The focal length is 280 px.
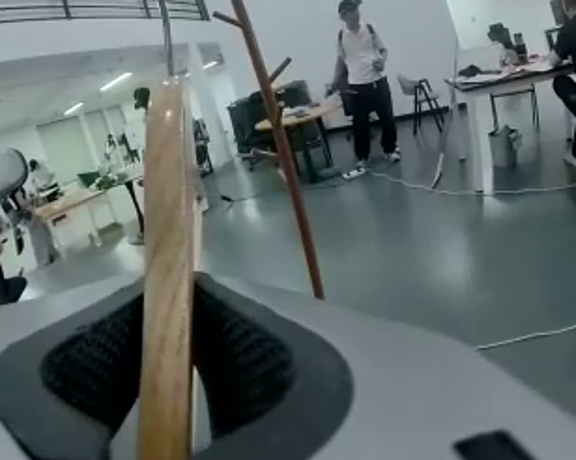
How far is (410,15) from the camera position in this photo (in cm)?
363.7

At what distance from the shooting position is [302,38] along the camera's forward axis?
425.9cm

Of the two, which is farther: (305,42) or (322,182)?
(305,42)

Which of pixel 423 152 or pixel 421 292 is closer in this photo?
pixel 421 292

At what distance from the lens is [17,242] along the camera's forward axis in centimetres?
277.0

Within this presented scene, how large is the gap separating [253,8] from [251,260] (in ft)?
15.07

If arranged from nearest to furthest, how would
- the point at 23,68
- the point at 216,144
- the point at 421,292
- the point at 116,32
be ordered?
the point at 421,292, the point at 23,68, the point at 116,32, the point at 216,144

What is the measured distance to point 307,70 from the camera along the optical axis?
4.53 m

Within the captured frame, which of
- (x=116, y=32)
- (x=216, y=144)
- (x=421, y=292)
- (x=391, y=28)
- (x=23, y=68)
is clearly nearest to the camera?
(x=421, y=292)

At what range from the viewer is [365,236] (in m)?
2.30

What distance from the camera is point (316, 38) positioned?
4.20 meters

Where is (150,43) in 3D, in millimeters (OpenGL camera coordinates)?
(-1986, 2838, -3335)

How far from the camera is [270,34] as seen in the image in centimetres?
435.7

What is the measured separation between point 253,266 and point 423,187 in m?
1.64

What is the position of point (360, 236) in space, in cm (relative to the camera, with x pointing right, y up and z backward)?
(54.1, -5.7, -230.8)

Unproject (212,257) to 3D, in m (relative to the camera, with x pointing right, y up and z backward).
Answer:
(-0.630, -0.249, -2.451)

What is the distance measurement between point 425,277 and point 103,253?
3047mm

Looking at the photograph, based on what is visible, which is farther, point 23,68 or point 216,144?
point 216,144

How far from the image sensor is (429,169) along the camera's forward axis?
9.584 ft

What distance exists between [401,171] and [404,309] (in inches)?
74.87

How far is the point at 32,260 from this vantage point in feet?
10.34

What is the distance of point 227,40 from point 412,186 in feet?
14.37

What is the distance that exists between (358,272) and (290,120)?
172.5cm
